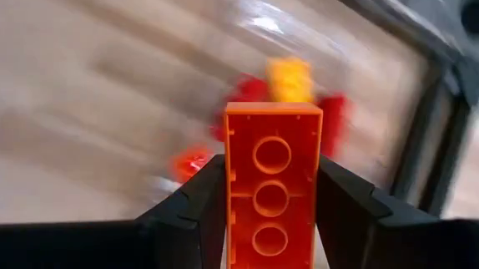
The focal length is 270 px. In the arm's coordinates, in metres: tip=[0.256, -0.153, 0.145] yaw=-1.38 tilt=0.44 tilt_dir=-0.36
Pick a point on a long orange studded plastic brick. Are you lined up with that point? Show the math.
Long orange studded plastic brick: at (273, 187)
Going straight down, the gripper lands at: (271, 164)
Error right in the picture: about -0.006 m
Error up in the picture: about -0.005 m
Picture right, in the arm's axes = (cos(yaw), sin(yaw)) = (cos(-1.38), sin(-1.38)) = (0.190, -0.982)
Picture up, in the arm's axes = (-sin(yaw), cos(yaw)) = (0.982, 0.190)
Move = error right * picture right + error up * picture up = -0.006 * (0.190, -0.982) + (-0.005) * (0.982, 0.190) = (-0.006, 0.005) m
New position = tip + move = (0.256, -0.153) + (-0.006, 0.005) = (0.250, -0.148) m
Length of the move = sqrt((-0.006)^2 + 0.005^2) = 0.008 m
Lined up (within 0.02 m)? 0.008 < 0.02, so yes
